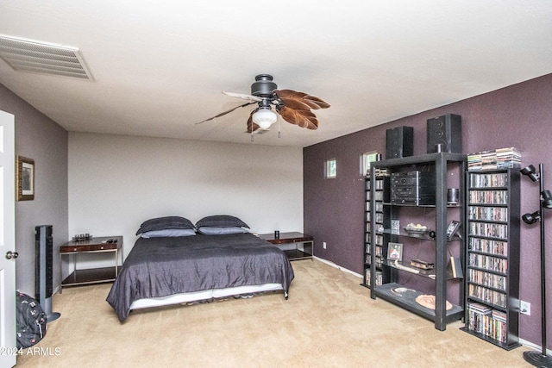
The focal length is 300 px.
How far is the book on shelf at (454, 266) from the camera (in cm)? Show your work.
Edge pixels: (455, 256), (455, 278)
Physical span ≈ 22.1 cm
Span in pixels = 278 − 256 = 22 px
Distance = focal length × physical span ÷ span in pixels = 300 × 22.1 ÷ 22 = 301.4 cm
